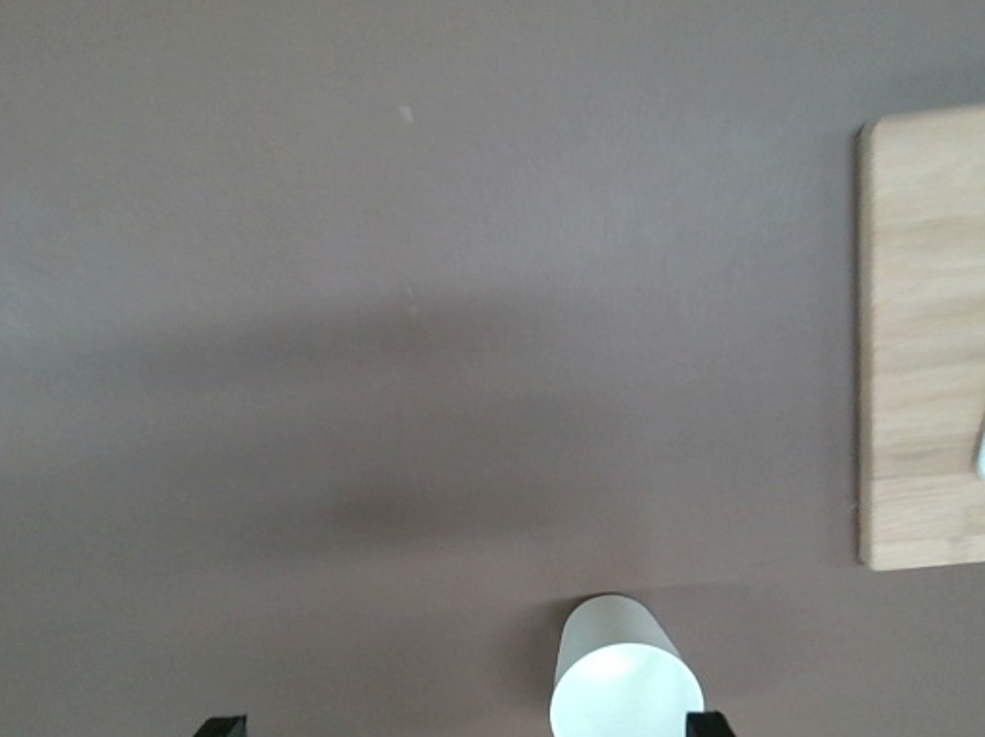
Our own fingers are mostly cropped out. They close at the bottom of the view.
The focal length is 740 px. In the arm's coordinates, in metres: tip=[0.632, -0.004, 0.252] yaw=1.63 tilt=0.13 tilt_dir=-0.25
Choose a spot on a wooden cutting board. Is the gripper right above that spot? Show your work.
Wooden cutting board: pixel (953, 177)
Spot straight below the gripper: (509, 453)
Gap right in the picture: about 0.223 m
Gap up in the picture: about 0.143 m
Picture right, in the arm's axes = (cos(yaw), sin(yaw)) = (cos(1.63), sin(1.63)) = (-0.059, 0.998)
Picture up, in the arm's axes = (-sin(yaw), cos(yaw)) = (-0.998, -0.059)
Move = gap right * picture right + gap up * picture up = 0.223 * (-0.059, 0.998) + 0.143 * (-0.998, -0.059) = (-0.156, 0.214) m
New position = tip + move = (0.632, -0.004) + (-0.156, 0.214) = (0.476, 0.210) m
Distance to move = sqrt((-0.156)^2 + 0.214^2) = 0.265 m
Lined up (within 0.02 m)? 0.265 >= 0.02, so no
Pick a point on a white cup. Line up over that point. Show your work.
White cup: pixel (623, 697)
Spot straight below the gripper: (509, 453)
Gap right in the picture: about 0.063 m
Gap up in the picture: about -0.133 m
Picture right, in the arm's axes = (cos(yaw), sin(yaw)) = (cos(1.63), sin(1.63)) = (-0.059, 0.998)
Picture up, in the arm's axes = (-sin(yaw), cos(yaw)) = (-0.998, -0.059)
Move = gap right * picture right + gap up * picture up = 0.063 * (-0.059, 0.998) + (-0.133) * (-0.998, -0.059) = (0.129, 0.071) m
New position = tip + move = (0.632, -0.004) + (0.129, 0.071) = (0.761, 0.067) m
Distance to move = sqrt(0.129^2 + 0.071^2) = 0.147 m
Lined up before moving (within 0.02 m)? 0.147 >= 0.02, so no
